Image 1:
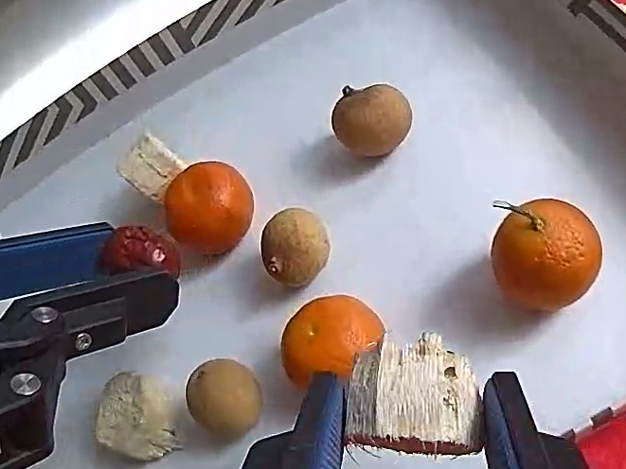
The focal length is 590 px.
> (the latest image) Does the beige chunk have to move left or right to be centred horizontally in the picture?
right
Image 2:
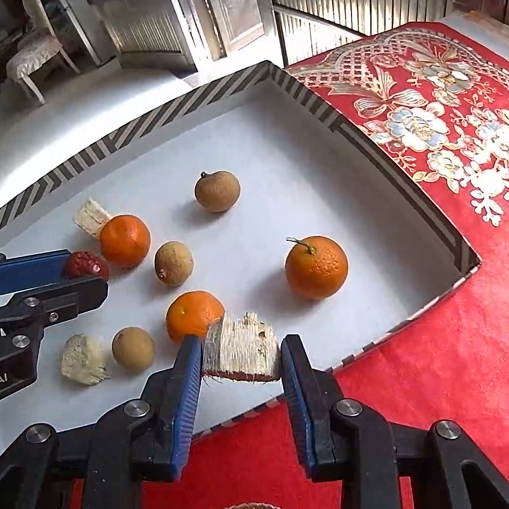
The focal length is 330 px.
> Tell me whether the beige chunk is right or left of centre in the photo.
left
